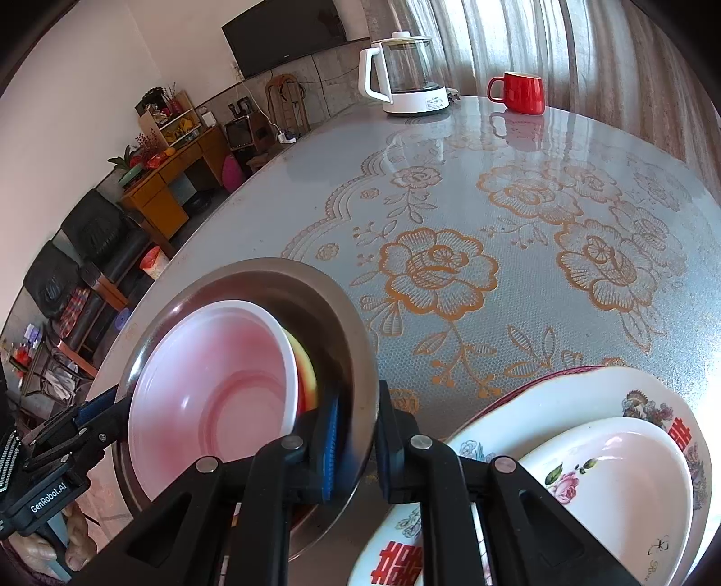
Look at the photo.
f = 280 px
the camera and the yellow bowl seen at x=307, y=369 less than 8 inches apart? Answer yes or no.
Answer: Yes.
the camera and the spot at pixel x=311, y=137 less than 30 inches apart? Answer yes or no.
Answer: Yes.
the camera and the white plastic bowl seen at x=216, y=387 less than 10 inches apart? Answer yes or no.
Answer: Yes.
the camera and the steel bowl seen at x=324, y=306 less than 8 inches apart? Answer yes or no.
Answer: Yes.
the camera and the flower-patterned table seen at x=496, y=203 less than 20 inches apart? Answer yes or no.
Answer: Yes.
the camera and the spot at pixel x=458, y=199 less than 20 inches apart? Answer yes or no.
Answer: Yes.
